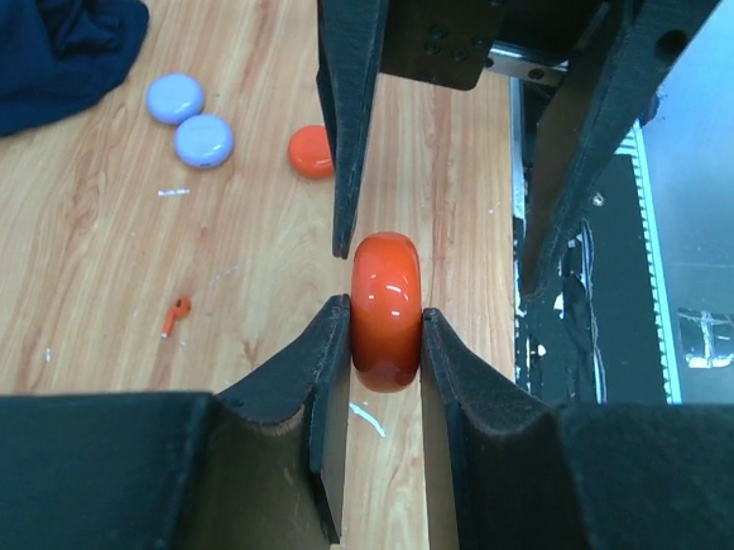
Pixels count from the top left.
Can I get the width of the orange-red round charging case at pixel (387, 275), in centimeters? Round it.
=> 2 cm, roughly.
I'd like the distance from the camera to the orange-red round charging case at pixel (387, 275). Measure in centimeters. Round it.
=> Close to 14 cm.
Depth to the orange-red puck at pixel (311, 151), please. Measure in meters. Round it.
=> Estimated at 0.42 m.
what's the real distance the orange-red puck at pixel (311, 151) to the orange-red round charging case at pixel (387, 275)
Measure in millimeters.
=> The distance is about 309 mm.
